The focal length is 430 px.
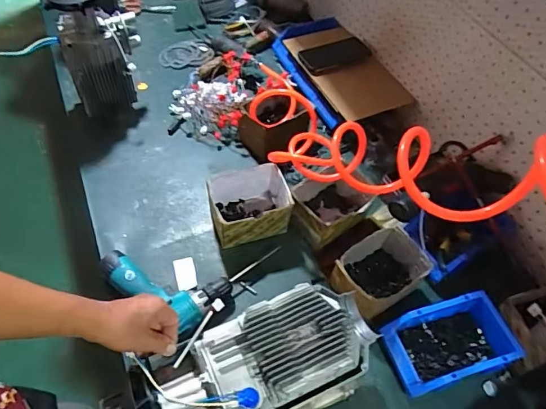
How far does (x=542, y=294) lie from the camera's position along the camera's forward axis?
0.761m

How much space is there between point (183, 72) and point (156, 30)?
0.649 ft

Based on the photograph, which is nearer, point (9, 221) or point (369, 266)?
point (369, 266)

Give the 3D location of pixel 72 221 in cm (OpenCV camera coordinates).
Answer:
(-87.4, 7.5, 183.0)

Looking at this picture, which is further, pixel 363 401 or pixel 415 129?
pixel 363 401

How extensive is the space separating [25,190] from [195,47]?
116.0 centimetres

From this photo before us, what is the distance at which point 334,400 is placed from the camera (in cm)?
64.6

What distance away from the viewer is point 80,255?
1878 millimetres

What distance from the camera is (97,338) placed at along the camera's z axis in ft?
1.617

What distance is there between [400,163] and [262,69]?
2.138 ft

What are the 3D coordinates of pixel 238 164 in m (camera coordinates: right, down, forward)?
(-0.078, -0.090, 0.965)

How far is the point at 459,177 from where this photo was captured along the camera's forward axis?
2.747 feet

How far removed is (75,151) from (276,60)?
41.40 inches

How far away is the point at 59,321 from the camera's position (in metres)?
0.454

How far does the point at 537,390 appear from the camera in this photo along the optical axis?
732 millimetres

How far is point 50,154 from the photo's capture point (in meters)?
1.815

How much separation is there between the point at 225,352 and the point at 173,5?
44.04 inches

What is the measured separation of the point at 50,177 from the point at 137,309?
1.527 meters

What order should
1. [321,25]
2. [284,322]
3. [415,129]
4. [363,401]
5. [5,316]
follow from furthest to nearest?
1. [321,25]
2. [363,401]
3. [284,322]
4. [415,129]
5. [5,316]

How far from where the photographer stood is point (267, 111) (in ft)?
3.371

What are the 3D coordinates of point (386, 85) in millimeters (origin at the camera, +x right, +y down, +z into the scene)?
(258, -273, 1000)

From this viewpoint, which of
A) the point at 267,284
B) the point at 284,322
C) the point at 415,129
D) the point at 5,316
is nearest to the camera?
the point at 5,316

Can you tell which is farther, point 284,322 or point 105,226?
point 105,226
